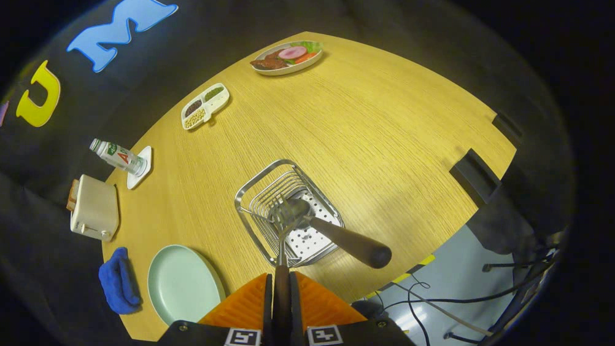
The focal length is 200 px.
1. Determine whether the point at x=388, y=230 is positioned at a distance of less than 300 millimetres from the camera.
Yep.
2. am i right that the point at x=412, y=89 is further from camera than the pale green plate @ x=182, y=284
Yep.
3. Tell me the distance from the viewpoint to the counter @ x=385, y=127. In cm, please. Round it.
About 29 centimetres.
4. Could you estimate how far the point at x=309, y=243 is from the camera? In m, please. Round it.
About 0.23 metres.
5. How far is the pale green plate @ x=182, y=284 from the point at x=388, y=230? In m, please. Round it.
About 0.34 metres.
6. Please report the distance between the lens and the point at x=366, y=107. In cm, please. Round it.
About 33 centimetres.
